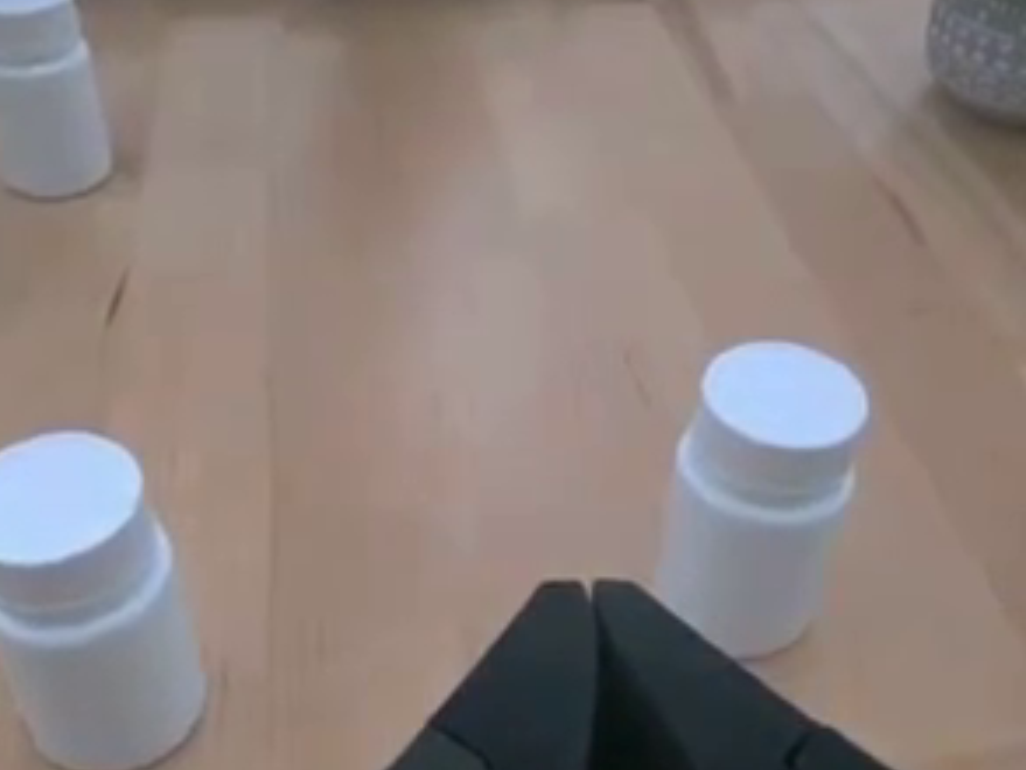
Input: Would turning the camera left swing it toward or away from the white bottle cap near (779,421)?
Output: away from
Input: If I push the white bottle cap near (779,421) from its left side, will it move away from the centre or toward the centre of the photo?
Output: away from the centre
